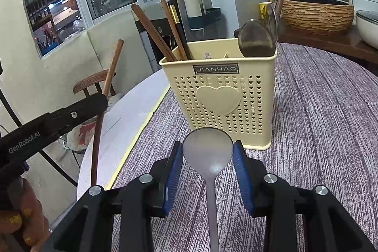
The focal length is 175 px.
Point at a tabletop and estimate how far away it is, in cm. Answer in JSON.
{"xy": [335, 145], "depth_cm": 22.2}
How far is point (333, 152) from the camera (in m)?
0.21
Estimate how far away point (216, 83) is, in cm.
20.5
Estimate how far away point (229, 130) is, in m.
0.26
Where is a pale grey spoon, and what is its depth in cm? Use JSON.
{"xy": [209, 154], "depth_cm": 12.6}
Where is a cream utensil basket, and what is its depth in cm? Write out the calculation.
Pixel: (222, 100)
Endpoints: (172, 89), (273, 95)
Span in the image = sqrt((273 - 172)**2 + (95 - 89)**2) = 101 px
Real span ~ 13.1 cm
Distance = focal length * real span / span in the image = 175 * 13.1 / 101 = 22.7 cm
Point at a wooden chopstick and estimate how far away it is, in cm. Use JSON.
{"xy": [108, 81], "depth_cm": 15.6}
